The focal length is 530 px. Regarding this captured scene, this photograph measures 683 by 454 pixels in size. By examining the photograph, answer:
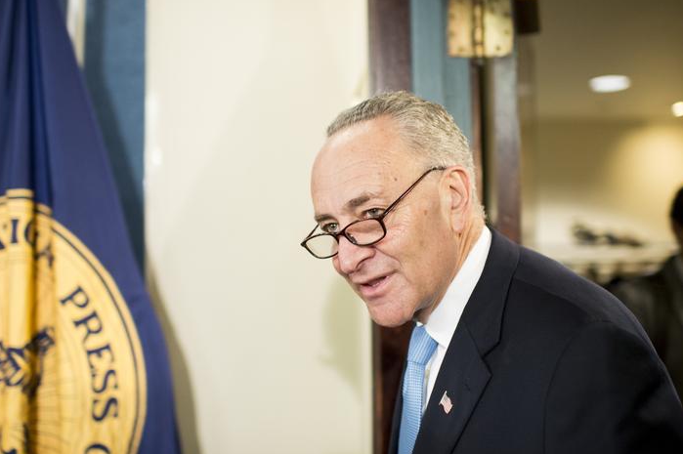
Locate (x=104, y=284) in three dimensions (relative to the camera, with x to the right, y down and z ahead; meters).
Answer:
(-0.54, 0.13, 1.19)

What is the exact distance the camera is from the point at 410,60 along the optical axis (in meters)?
1.32

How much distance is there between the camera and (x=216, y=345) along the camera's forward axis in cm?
143

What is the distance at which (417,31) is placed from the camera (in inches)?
52.3

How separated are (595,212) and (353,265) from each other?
511 cm

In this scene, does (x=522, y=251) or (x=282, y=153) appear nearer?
(x=522, y=251)

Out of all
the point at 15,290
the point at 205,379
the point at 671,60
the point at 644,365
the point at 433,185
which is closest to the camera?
the point at 644,365

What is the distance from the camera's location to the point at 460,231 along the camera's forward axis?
89 cm

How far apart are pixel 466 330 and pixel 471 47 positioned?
2.61 feet

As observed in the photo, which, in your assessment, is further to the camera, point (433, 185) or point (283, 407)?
point (283, 407)

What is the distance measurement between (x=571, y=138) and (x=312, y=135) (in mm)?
4585

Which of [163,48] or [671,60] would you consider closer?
[163,48]

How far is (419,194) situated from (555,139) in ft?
16.3

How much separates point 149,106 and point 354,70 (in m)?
0.58

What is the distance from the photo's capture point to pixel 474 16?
1.33 meters

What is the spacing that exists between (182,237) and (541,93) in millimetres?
3859

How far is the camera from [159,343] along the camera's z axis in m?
1.22

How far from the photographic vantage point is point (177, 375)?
140 centimetres

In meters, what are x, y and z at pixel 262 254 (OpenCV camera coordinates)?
(-0.22, 0.08, 1.45)

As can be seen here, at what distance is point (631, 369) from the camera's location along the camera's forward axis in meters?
0.65

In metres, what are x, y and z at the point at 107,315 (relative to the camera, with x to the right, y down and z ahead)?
(-0.53, 0.20, 1.19)

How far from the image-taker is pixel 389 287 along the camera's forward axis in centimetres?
87

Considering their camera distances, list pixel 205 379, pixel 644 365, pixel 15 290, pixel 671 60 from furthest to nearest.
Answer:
pixel 671 60 > pixel 205 379 > pixel 15 290 > pixel 644 365
